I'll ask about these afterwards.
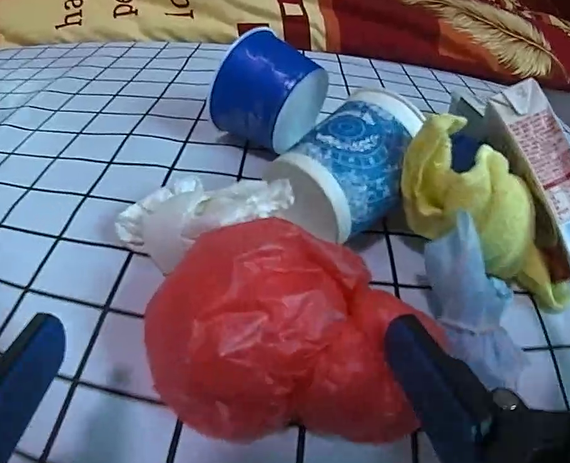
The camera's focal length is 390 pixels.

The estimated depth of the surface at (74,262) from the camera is 0.173 meters.
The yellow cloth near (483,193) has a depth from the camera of 0.163 meters.
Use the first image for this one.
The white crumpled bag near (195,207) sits 0.157 meters from the camera.
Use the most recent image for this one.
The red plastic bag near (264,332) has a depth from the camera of 0.107 meters.
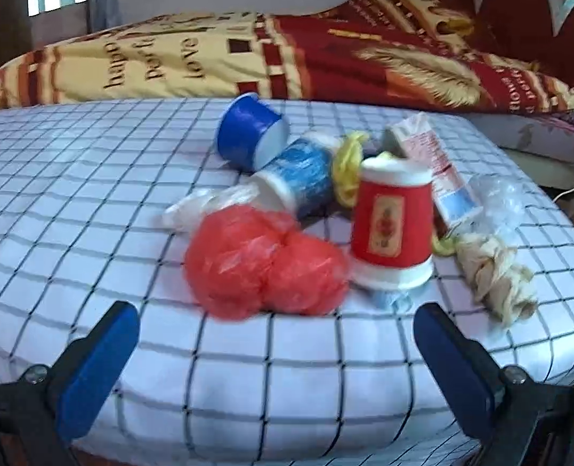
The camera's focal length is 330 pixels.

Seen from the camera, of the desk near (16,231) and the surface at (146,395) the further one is the desk near (16,231).
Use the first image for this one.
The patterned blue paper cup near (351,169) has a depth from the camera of 0.173 meters.
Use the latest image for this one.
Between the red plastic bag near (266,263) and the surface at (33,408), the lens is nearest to the surface at (33,408).
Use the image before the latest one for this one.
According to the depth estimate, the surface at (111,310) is 0.157 meters from the camera.
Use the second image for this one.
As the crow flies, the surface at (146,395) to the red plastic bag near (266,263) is 0.112 meters.
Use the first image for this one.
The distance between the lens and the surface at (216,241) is 0.124 meters.
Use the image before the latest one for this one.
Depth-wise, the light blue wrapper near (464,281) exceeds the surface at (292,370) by 0.038 meters.
